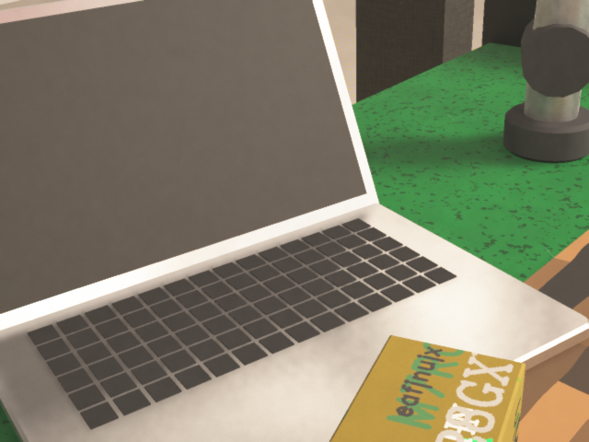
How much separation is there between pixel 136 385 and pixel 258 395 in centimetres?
7.1

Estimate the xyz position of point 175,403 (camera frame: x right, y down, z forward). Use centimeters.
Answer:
(-6.6, 10.1, 45.7)

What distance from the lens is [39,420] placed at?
449 millimetres

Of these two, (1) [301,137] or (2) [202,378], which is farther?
(1) [301,137]

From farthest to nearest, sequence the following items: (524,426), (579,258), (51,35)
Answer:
1. (579,258)
2. (51,35)
3. (524,426)

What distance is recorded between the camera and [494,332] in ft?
1.66

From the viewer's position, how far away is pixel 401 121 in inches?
34.71

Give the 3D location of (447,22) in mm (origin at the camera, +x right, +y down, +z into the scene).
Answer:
(309, -400, 1667)

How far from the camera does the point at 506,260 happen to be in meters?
0.61

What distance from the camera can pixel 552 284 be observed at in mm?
574

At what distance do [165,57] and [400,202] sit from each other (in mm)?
237

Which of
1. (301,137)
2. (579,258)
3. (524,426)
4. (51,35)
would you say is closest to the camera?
(524,426)

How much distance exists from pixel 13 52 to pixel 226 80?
0.15m

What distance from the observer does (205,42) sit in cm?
61.1

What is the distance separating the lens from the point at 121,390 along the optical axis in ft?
1.53

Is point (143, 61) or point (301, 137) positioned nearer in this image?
point (143, 61)

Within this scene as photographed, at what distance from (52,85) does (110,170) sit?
0.225 ft

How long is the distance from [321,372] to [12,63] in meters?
0.29

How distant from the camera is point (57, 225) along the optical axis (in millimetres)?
550

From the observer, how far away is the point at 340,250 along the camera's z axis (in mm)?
603

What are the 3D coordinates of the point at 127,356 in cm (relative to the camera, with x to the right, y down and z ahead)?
(-10.0, 8.1, 49.6)

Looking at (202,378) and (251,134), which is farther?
(251,134)

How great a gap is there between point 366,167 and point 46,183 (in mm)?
256
